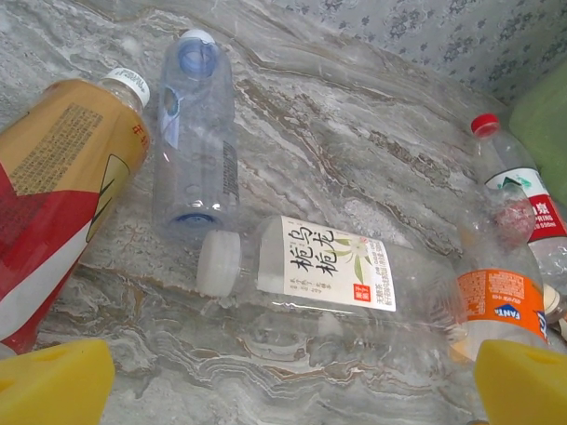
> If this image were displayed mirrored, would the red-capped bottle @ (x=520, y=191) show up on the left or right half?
left
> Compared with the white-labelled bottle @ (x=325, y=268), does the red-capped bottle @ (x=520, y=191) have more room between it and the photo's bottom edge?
yes
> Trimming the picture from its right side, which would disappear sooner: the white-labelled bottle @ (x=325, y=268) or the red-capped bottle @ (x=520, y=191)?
the red-capped bottle
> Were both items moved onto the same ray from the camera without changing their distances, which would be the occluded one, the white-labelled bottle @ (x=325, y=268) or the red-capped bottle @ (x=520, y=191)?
the red-capped bottle
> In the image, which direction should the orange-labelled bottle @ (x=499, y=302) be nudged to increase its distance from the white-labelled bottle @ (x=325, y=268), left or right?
right
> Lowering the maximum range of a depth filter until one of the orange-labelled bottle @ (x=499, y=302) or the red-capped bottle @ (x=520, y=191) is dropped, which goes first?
the red-capped bottle
